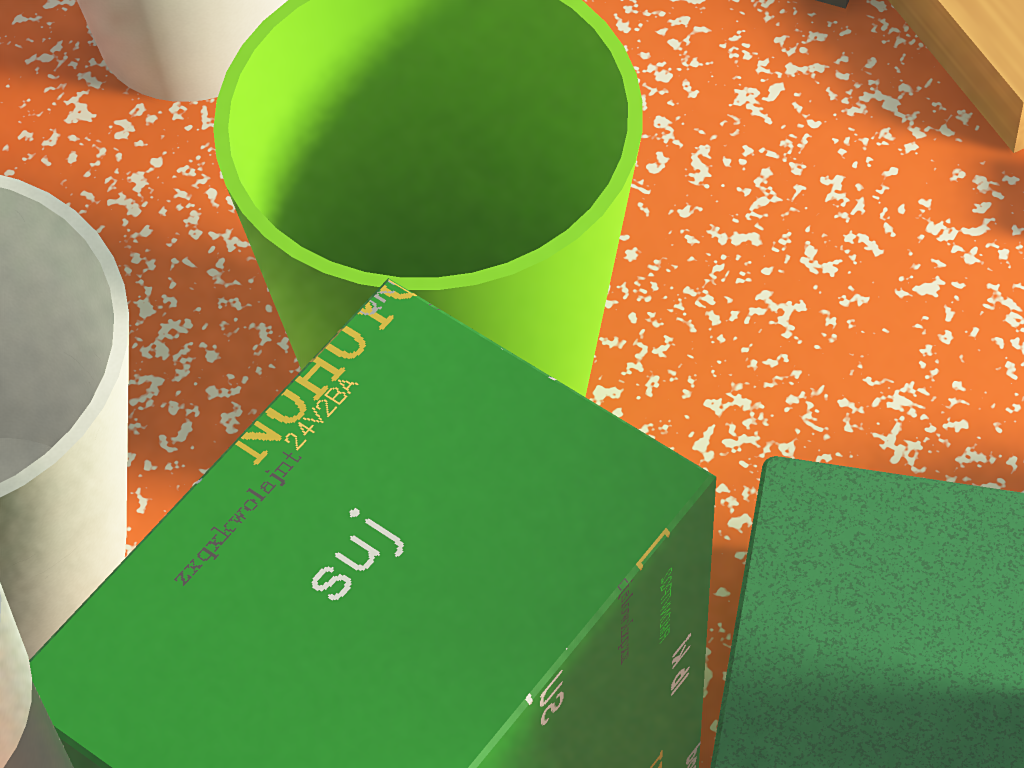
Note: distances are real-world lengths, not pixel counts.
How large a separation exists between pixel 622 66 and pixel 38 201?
4.88 inches

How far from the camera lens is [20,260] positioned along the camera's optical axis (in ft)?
1.92

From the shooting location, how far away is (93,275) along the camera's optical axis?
1.858ft

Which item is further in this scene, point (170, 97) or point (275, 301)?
point (170, 97)

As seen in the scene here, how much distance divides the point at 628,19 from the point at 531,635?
30.8cm

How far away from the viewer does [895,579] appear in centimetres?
56.2

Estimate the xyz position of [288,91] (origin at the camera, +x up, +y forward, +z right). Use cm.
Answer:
(6.2, 58.0, -4.7)

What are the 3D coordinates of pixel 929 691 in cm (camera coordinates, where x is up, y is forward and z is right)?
(-6.1, 54.8, 8.3)

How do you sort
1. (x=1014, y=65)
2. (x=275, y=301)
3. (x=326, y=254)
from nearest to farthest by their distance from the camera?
1. (x=275, y=301)
2. (x=326, y=254)
3. (x=1014, y=65)

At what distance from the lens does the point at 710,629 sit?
603mm

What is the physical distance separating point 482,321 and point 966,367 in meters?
0.15

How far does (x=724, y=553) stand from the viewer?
2.014ft

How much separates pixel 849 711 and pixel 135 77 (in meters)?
0.26

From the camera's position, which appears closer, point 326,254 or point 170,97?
point 326,254

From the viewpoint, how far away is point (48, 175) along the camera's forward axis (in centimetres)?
67.9

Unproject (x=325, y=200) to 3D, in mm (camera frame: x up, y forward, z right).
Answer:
(41, 609, -41)

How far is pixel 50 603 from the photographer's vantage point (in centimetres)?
58.4

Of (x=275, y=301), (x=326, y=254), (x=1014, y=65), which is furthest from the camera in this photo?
(x=1014, y=65)

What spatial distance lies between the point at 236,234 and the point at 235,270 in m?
0.01

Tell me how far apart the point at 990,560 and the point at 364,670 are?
187 mm

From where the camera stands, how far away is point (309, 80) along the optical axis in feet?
1.92

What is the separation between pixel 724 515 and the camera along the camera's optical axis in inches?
24.38
